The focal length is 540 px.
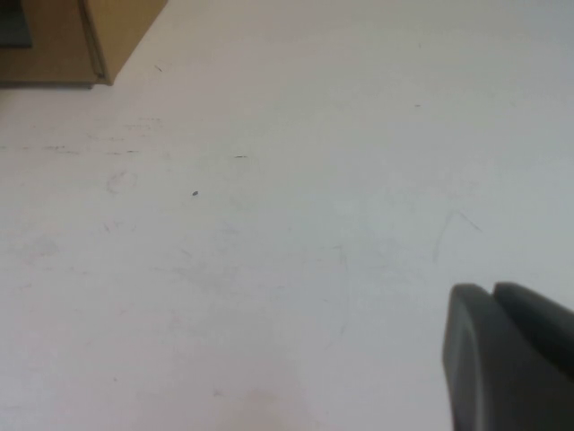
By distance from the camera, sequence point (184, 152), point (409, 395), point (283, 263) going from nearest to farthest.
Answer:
1. point (409, 395)
2. point (283, 263)
3. point (184, 152)

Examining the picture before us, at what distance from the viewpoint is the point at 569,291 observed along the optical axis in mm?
278

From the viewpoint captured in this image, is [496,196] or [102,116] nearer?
[496,196]

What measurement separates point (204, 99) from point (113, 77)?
8.4 centimetres

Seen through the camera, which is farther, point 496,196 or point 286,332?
point 496,196

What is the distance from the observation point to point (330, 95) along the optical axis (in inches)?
16.95

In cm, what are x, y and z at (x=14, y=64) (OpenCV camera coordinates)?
(-21.3, -12.7, 43.9)

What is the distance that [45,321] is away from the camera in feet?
0.894

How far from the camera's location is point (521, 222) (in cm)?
31.6

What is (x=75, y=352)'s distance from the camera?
25.9 cm

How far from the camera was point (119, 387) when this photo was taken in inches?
9.61

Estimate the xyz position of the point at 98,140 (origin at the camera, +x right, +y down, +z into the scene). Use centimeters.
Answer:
(-13.0, -5.8, 39.2)

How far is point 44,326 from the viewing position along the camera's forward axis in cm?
27.0

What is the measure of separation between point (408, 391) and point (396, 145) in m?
0.190

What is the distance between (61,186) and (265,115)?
0.154 meters

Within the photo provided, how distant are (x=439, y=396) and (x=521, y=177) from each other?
0.569ft

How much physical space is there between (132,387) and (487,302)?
0.189 m

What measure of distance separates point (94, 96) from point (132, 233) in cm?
17.3

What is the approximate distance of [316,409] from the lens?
0.234 meters

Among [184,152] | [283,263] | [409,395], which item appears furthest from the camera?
[184,152]

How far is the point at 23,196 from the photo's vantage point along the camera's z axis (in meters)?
0.347

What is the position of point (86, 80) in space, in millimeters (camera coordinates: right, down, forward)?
(-156, -114, 441)

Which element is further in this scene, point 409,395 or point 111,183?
point 111,183
